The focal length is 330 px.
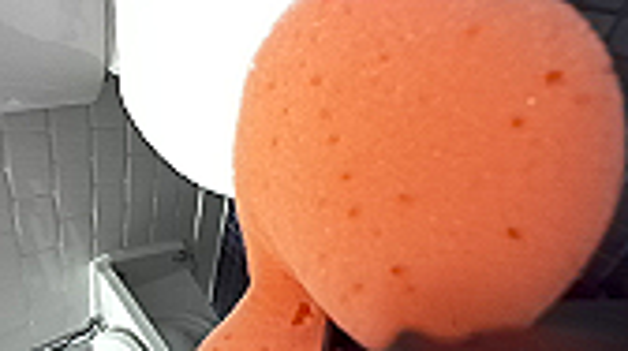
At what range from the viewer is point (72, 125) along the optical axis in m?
0.721

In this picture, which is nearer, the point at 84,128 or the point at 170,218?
the point at 84,128

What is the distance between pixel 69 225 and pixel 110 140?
0.248m

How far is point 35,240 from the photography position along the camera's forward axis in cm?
78.0

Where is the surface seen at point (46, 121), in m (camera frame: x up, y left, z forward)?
(0.120, 0.544, 0.682)

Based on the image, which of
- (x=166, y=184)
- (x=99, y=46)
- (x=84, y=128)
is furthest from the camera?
(x=166, y=184)

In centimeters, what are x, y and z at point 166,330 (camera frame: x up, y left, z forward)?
(-46.5, 42.4, 99.3)

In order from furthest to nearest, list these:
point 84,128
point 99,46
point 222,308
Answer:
point 222,308
point 84,128
point 99,46

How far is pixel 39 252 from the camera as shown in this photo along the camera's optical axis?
0.799m

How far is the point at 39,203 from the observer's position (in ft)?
2.445

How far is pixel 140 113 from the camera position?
473 millimetres

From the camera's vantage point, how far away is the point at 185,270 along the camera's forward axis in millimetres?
1142

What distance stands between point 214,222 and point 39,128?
2.103ft

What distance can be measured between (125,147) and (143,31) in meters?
0.496

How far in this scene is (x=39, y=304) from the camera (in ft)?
2.838

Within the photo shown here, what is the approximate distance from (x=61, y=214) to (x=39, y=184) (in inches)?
3.99

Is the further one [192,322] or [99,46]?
[192,322]

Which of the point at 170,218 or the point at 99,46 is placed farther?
the point at 170,218

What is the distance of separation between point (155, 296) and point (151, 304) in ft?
0.084

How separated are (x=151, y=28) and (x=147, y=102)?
0.324ft

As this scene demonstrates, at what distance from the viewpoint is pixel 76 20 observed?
0.487m

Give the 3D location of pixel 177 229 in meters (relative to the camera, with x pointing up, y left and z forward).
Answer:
(-0.173, 0.429, 1.098)

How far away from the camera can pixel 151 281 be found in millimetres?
1062
